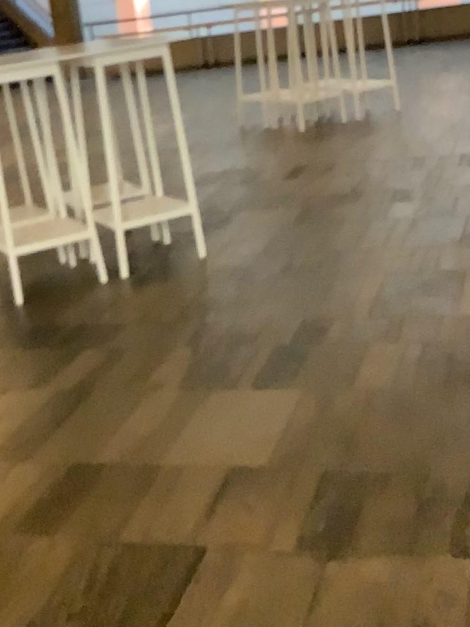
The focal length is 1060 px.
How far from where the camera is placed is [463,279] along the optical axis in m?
4.72

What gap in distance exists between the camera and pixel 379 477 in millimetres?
3125

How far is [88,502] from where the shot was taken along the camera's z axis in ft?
10.4

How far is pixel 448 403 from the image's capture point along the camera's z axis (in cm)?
356

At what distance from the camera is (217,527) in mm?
2956

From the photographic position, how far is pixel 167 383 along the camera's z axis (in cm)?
402

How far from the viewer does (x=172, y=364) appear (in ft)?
13.9

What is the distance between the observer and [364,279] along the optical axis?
16.1 feet

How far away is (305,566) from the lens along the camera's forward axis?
107 inches
